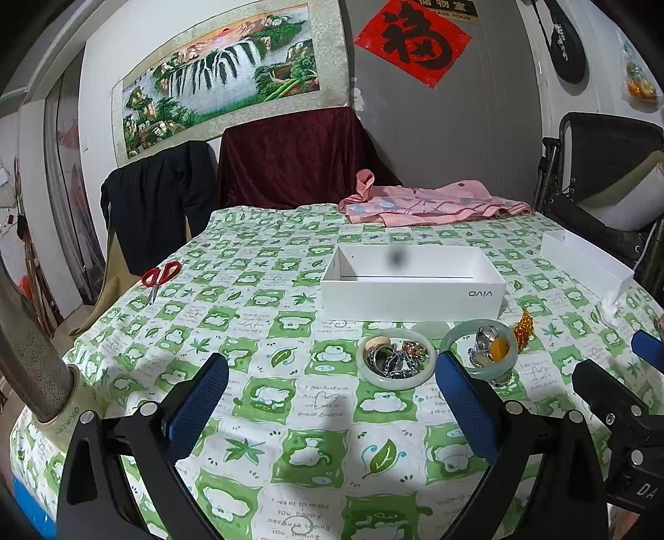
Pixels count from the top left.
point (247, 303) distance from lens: 301 millimetres
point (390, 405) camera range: 167 millimetres
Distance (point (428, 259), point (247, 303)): 237 millimetres
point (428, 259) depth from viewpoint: 316 millimetres
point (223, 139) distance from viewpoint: 647 millimetres
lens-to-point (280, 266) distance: 388 millimetres
